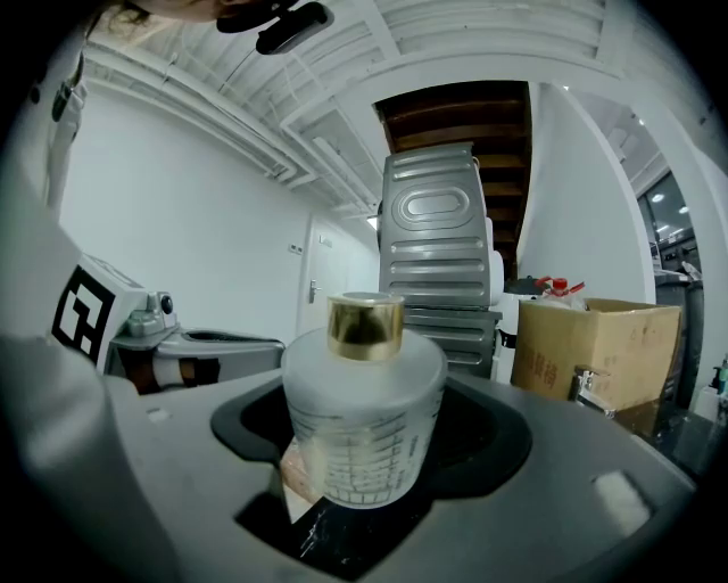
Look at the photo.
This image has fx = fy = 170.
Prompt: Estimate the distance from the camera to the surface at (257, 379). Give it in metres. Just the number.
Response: 0.07

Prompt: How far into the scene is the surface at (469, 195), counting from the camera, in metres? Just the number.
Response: 0.62

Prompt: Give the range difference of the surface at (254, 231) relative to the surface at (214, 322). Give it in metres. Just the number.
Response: 0.30

